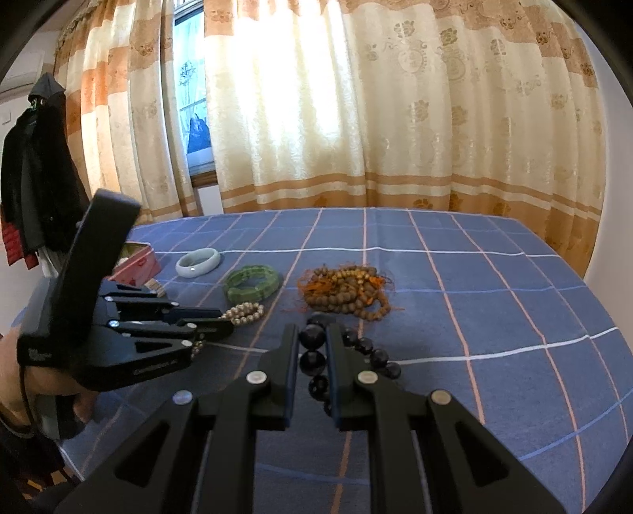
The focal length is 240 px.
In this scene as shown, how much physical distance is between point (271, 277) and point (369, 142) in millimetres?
663

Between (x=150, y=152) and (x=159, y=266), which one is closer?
(x=159, y=266)

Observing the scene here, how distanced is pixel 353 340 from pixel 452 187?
2.775 ft

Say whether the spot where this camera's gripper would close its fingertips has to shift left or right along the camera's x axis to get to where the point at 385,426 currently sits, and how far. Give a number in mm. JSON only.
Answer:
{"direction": "right", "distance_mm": 19}

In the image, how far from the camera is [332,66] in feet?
1.922

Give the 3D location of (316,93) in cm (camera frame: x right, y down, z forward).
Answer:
(2.7, -59.9, 66.0)

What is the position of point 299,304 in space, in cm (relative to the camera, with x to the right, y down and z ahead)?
(-0.9, 3.4, 24.2)

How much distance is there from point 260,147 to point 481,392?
2.758 ft

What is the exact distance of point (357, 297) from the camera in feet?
0.722

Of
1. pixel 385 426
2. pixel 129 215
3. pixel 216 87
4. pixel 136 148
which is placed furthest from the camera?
pixel 136 148

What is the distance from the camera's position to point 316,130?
74.0 cm

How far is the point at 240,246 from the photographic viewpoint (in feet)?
1.287

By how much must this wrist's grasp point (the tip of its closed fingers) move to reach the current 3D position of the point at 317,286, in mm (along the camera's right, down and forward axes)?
(7, -21, 106)

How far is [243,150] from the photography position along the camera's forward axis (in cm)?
81.5

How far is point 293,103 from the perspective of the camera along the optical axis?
2.169 feet

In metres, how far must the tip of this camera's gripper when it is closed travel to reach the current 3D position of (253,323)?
0.109

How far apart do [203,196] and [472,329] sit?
1.105m

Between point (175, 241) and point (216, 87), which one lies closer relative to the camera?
point (175, 241)

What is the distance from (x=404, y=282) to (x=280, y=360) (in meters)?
0.206

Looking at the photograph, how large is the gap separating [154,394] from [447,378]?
9.00 inches

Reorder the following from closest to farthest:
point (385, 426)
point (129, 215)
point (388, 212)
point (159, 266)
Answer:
1. point (385, 426)
2. point (129, 215)
3. point (159, 266)
4. point (388, 212)

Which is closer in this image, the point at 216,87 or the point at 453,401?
the point at 453,401

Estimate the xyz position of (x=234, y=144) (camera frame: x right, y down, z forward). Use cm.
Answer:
(-27.6, -47.0, 79.1)

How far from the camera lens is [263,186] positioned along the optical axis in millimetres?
800

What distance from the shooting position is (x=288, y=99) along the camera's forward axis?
656 mm

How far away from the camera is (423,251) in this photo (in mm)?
308

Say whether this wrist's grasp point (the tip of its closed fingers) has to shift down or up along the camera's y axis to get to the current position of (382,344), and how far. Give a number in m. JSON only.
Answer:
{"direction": "down", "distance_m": 0.023}
